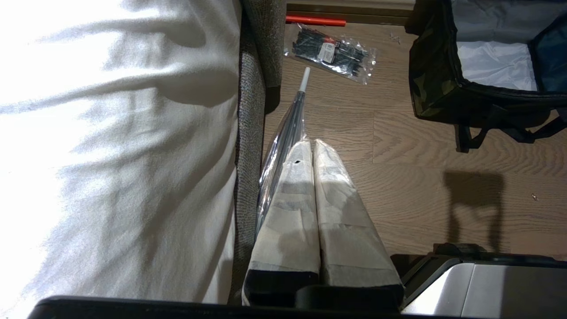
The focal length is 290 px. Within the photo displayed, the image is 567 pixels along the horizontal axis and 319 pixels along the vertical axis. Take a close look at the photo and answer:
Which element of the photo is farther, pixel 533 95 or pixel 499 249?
pixel 499 249

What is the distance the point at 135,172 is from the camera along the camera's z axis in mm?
154

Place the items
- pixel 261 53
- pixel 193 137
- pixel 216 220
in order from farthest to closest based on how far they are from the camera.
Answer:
pixel 261 53 → pixel 216 220 → pixel 193 137

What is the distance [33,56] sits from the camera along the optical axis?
0.123 meters

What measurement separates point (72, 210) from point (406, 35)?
79.7 centimetres

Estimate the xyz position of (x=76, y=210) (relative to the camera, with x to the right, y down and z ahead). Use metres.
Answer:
(-0.093, 0.022, 0.128)

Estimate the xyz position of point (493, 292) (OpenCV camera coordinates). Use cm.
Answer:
(30.0, 18.4, 39.8)

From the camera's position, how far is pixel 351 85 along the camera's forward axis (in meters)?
0.706

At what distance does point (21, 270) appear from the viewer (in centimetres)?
11.4

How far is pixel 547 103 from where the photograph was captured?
53.8cm

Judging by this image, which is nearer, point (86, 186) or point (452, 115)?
point (86, 186)

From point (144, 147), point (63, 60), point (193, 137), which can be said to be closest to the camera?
point (63, 60)

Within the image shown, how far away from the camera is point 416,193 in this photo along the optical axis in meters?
0.666

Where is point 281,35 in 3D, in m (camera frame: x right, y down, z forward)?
(-0.001, -0.193, 0.431)

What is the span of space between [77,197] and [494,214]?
0.797m

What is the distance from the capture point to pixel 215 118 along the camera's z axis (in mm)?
246

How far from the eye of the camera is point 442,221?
25.78 inches

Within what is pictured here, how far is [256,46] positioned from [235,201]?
0.226 meters

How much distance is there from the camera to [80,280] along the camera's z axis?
0.417ft

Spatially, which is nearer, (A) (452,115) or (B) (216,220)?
(B) (216,220)

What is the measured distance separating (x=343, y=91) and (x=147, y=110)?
1.994 ft

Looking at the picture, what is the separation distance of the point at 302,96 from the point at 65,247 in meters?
0.617

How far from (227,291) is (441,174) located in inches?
23.22
